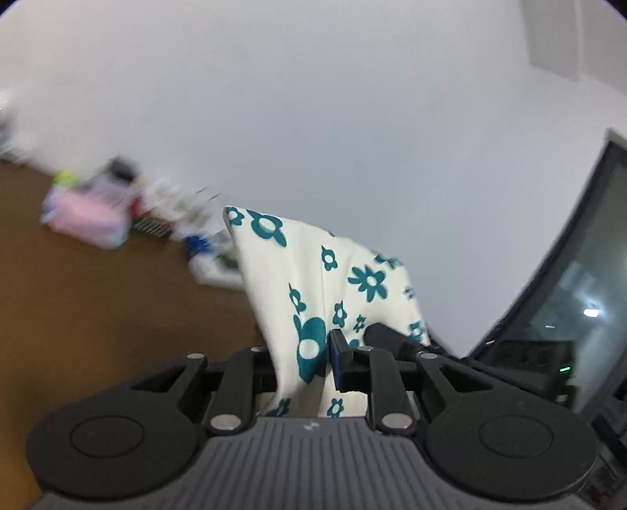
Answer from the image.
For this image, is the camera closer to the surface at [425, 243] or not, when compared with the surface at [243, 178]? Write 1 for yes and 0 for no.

0

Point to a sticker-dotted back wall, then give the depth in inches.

Sticker-dotted back wall not visible

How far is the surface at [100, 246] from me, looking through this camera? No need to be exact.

14 inches

